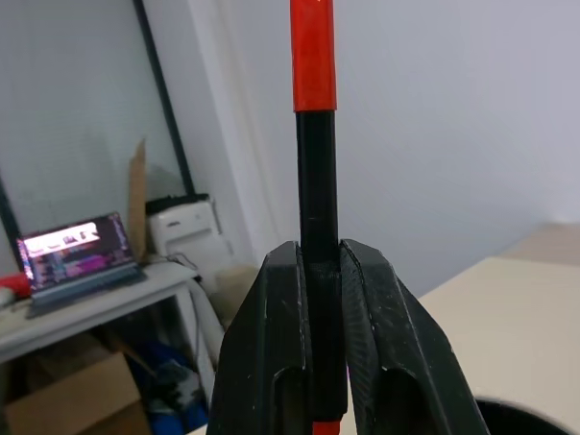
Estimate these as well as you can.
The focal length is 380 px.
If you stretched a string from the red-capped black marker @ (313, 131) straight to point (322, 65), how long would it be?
Around 1.5cm.
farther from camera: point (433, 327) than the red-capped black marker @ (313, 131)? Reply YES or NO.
NO
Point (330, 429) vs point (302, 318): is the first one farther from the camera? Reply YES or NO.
YES
